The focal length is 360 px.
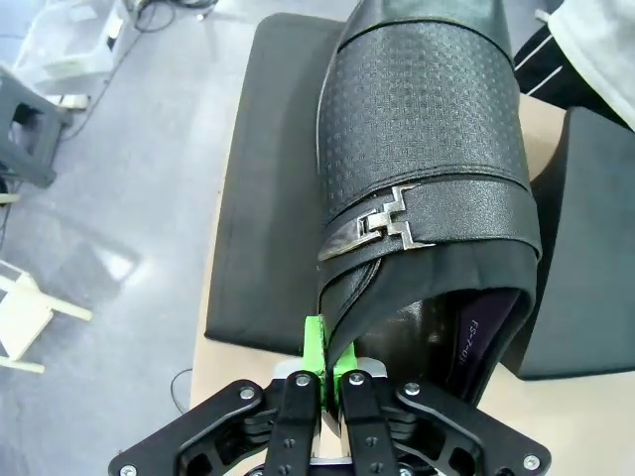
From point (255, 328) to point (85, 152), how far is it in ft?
4.49

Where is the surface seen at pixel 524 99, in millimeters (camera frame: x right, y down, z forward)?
(254, -173, 366)

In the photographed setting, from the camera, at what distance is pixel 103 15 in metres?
1.21

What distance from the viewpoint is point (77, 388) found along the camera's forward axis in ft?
3.69

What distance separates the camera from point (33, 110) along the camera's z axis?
1.09 m

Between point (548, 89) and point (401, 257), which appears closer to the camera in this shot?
point (401, 257)

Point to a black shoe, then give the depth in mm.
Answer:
[426, 128], 105 mm

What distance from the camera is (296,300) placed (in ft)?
0.87

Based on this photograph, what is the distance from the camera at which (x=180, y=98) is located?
125.0 centimetres

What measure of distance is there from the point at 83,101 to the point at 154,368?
112.8 cm

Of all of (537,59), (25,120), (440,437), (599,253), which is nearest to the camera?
(440,437)

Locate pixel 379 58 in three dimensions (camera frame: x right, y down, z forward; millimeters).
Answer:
(21, -62, 111)

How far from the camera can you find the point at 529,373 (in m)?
0.28

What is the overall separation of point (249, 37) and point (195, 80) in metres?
0.29

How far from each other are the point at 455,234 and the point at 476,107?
0.150 ft

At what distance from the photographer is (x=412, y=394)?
97 millimetres

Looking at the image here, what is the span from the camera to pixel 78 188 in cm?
119.6

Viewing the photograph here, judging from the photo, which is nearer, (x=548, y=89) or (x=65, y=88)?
(x=548, y=89)
